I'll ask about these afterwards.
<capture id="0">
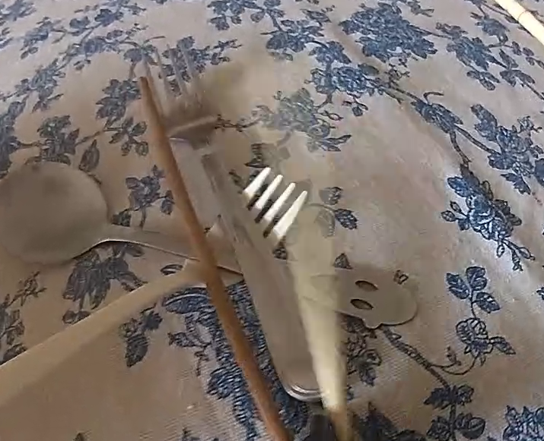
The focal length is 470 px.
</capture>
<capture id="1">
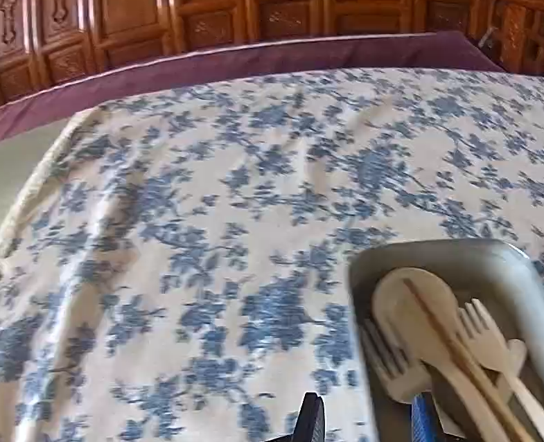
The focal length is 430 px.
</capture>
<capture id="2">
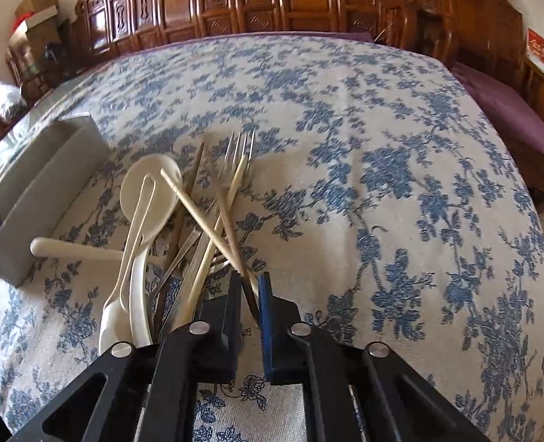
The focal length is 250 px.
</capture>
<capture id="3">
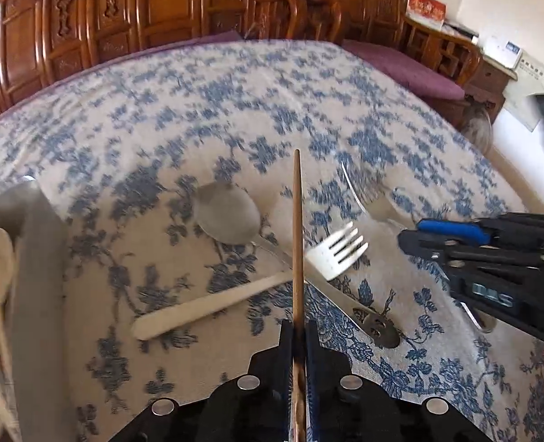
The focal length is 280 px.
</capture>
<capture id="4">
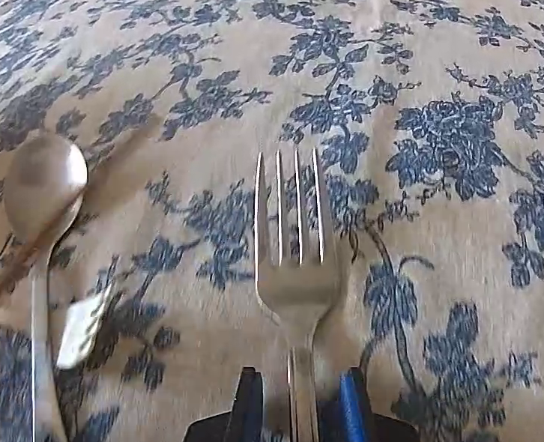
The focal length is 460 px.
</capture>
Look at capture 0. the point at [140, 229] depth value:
16.8 cm
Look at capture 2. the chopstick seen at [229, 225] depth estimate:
15.7 cm
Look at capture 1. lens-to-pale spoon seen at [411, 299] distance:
26.1 cm
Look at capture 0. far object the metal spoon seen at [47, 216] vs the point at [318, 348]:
the metal spoon seen at [47, 216]
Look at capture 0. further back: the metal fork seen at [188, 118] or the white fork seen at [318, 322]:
the metal fork
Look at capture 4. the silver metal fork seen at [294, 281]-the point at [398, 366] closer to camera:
the point at [398, 366]
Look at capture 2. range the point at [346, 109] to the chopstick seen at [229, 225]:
19.8 cm
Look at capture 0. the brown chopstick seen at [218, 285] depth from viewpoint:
15.2 cm
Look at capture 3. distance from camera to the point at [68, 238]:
18.0 cm
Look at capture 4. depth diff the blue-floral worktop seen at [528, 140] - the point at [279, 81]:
-4.1 cm
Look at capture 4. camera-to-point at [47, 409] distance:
12.9 cm
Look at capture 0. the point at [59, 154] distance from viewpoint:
20.3 cm
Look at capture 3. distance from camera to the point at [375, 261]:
18.1 cm
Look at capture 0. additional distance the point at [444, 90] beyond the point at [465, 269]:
6.5 cm
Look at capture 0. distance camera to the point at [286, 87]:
22.1 cm
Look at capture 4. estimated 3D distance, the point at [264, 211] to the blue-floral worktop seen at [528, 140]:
12.1 cm
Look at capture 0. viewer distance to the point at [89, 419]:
12.9 cm
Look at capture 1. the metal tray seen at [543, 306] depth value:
21.7 cm
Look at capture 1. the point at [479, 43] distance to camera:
106.3 cm
